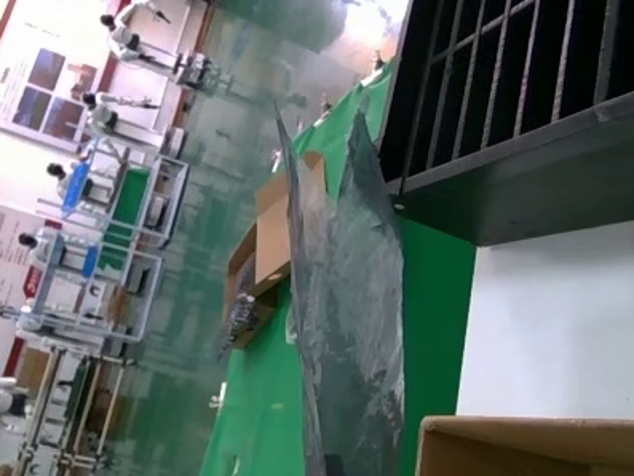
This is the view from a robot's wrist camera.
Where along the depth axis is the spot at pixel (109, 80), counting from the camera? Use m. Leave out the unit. 7.13
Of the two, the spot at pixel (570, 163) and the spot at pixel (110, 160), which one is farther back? spot at pixel (110, 160)
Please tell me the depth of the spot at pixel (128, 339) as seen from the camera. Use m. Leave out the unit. 5.97
